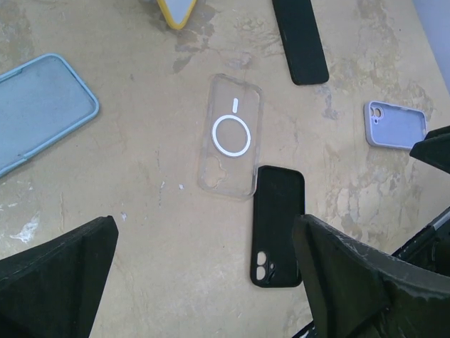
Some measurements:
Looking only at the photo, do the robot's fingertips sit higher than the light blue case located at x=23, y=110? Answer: no
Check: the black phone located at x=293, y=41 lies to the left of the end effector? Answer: no
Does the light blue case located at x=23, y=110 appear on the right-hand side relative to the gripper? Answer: no
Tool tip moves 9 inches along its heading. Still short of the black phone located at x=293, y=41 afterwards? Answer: yes
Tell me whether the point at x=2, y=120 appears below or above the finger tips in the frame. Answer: above
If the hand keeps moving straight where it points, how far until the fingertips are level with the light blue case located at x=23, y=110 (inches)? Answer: approximately 6.2 inches
